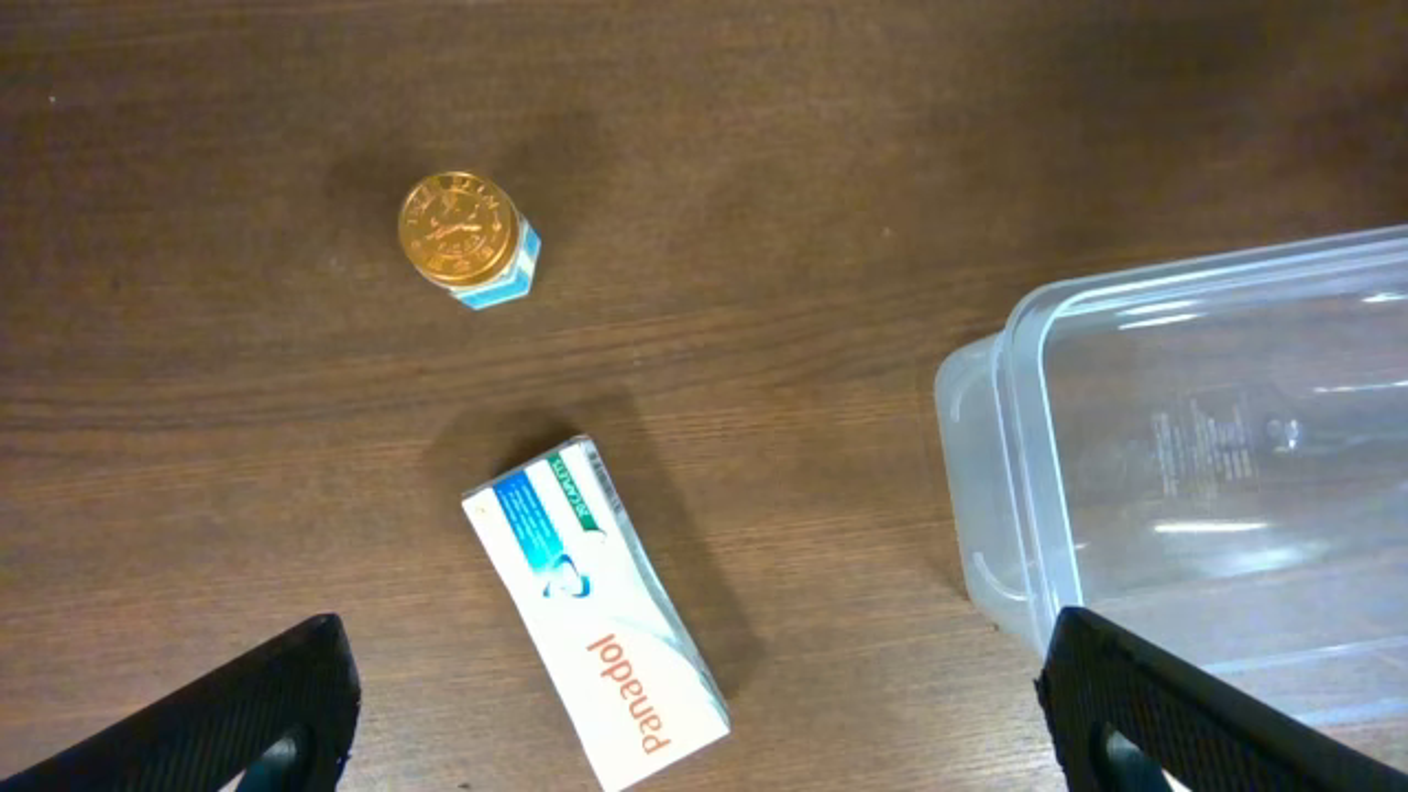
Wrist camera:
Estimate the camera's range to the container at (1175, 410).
0.298m
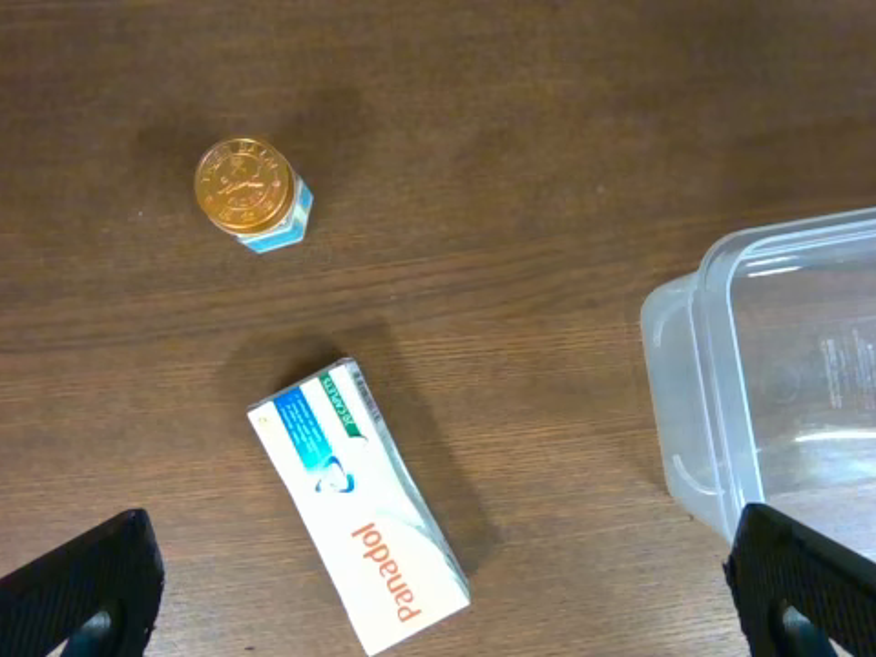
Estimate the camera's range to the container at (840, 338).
0.298m
